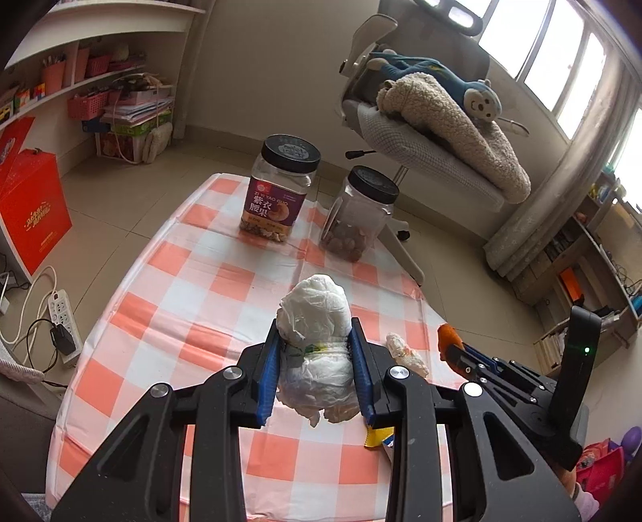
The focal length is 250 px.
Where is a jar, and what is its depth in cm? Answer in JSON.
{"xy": [284, 169], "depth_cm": 33.8}
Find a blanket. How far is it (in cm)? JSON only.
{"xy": [415, 96], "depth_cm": 37.4}
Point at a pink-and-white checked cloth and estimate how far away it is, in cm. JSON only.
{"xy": [201, 294], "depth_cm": 32.4}
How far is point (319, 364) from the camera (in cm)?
9.5
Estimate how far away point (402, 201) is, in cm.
132.9
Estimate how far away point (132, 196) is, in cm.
73.7
